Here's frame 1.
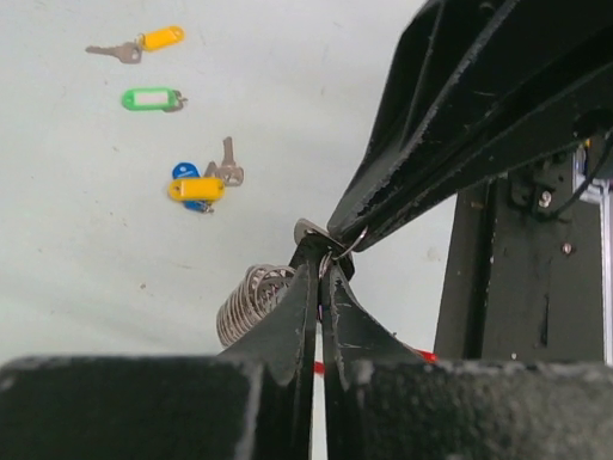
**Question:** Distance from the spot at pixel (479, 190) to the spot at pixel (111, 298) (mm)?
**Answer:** About 371 millimetres

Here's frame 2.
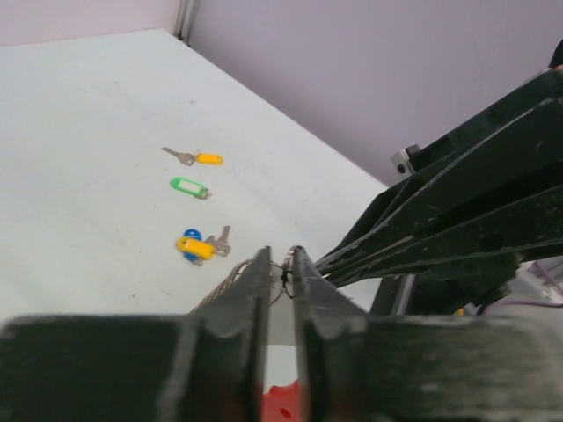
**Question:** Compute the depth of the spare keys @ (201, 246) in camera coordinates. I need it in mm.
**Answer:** About 437 millimetres

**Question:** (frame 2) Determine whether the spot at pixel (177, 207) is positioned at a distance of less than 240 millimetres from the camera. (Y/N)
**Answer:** N

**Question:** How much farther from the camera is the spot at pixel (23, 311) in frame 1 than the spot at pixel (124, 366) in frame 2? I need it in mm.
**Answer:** 331 millimetres

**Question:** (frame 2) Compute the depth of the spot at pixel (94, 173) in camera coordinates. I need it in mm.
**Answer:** About 454 millimetres

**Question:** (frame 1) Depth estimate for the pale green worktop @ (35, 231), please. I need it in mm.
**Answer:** About 388 millimetres

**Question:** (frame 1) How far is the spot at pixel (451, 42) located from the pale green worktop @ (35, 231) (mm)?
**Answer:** About 369 millimetres

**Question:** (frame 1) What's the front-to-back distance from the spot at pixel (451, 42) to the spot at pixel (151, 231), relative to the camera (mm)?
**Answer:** About 266 millimetres

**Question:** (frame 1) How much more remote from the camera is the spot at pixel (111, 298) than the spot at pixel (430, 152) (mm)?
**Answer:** About 251 millimetres

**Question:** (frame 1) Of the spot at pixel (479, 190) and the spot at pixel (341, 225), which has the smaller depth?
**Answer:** The spot at pixel (341, 225)

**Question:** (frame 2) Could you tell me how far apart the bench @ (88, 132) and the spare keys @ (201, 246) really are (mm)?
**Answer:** About 249 millimetres

